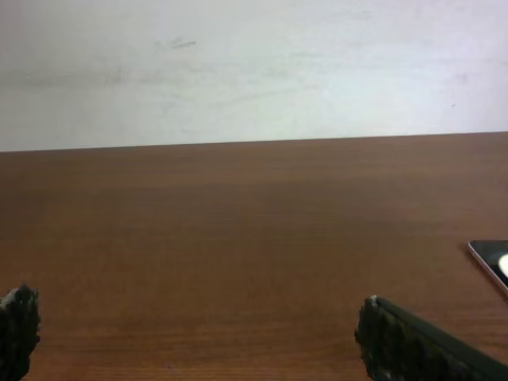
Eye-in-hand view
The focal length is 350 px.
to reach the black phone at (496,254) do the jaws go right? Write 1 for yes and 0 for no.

1

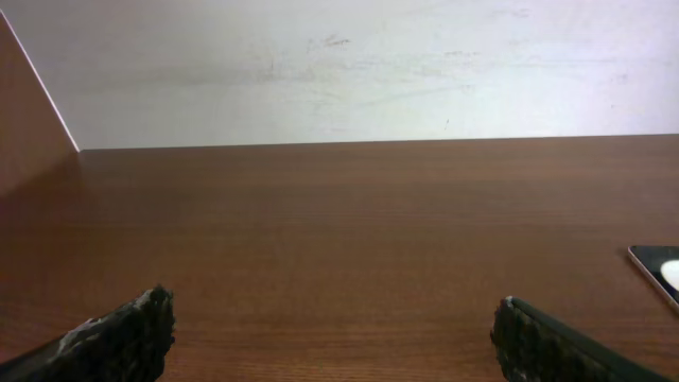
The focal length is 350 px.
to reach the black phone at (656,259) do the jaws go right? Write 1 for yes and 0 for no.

1

